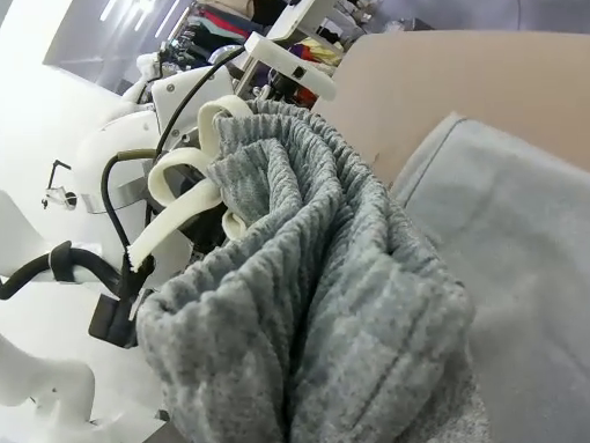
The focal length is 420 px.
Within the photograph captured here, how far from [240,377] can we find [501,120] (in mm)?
279

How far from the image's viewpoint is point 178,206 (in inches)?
7.65

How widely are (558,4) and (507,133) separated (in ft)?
5.926

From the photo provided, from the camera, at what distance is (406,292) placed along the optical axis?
88mm

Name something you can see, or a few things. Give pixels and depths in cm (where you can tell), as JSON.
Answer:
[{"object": "waistband", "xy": [309, 295], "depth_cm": 10.8}, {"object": "white drawstring", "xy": [186, 191]}]

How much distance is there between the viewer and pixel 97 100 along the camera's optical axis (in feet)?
11.835

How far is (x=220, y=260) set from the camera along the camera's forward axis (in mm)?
105

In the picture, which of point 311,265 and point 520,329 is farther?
point 520,329

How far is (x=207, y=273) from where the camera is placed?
10.2 cm

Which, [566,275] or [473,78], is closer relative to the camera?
[566,275]

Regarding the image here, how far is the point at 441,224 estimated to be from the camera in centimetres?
29.6

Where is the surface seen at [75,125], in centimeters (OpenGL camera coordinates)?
(-205.7, 92.1, -351.0)

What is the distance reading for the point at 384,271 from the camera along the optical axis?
0.094 meters

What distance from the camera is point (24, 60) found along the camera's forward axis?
318.0cm

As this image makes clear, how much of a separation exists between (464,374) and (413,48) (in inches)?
18.30

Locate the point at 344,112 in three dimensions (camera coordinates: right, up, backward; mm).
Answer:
(68, 153, -575)

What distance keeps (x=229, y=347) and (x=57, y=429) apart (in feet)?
2.323

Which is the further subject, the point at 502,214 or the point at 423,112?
the point at 423,112
